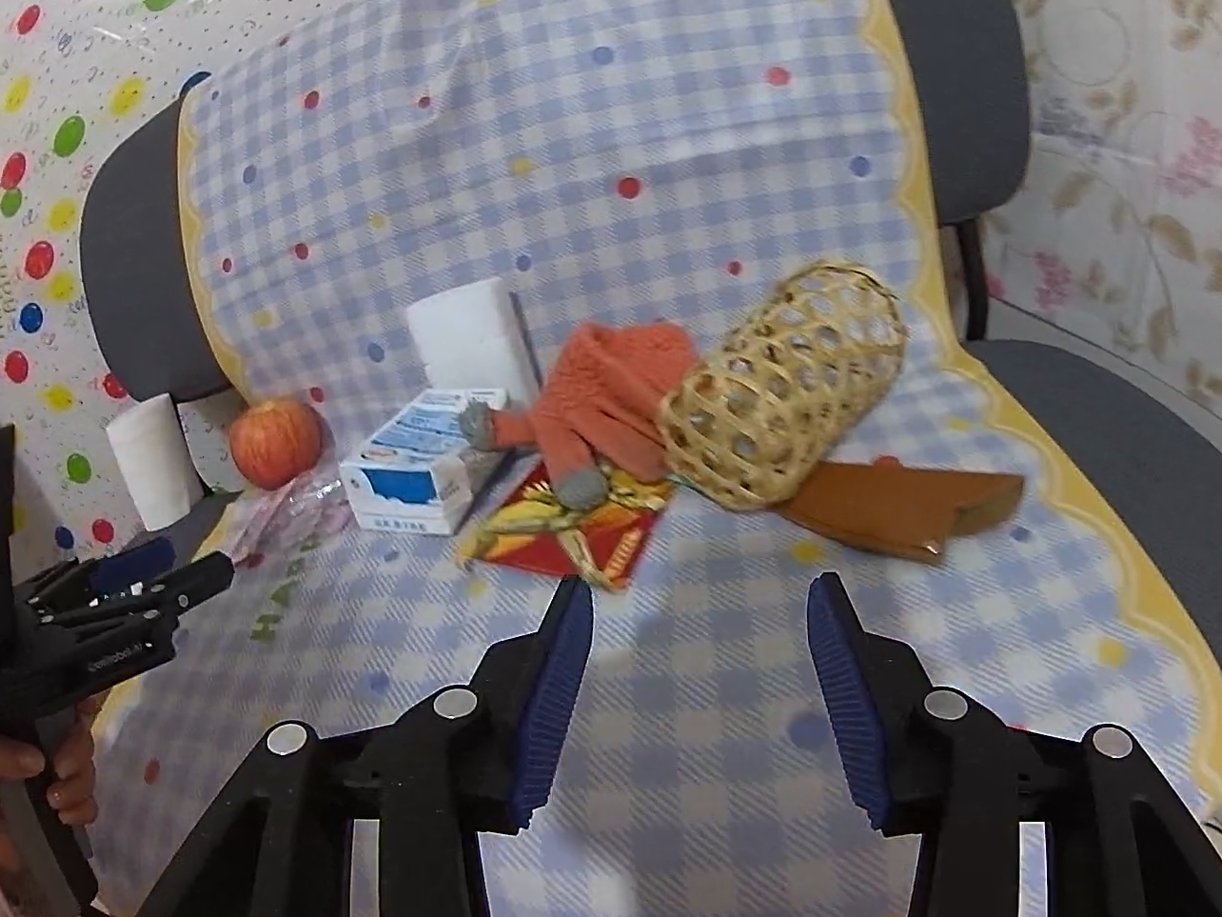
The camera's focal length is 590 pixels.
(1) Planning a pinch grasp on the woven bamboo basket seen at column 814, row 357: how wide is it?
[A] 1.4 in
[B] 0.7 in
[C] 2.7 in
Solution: C
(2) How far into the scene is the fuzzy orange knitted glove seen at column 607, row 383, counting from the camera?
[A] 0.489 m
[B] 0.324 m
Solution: B
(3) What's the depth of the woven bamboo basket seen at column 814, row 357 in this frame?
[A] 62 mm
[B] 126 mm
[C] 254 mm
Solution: C
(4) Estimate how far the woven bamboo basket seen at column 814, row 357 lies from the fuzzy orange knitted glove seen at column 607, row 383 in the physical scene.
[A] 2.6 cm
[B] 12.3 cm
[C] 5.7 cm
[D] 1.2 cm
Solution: B
